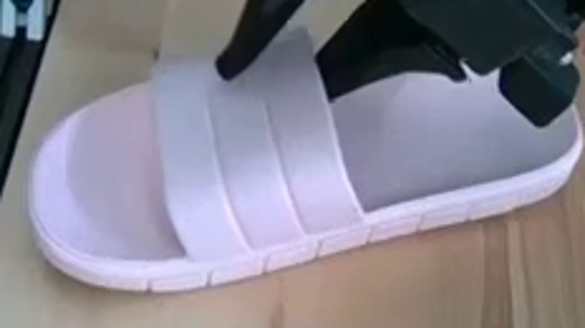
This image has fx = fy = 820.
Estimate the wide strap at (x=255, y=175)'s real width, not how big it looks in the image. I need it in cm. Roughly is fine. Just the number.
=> 7
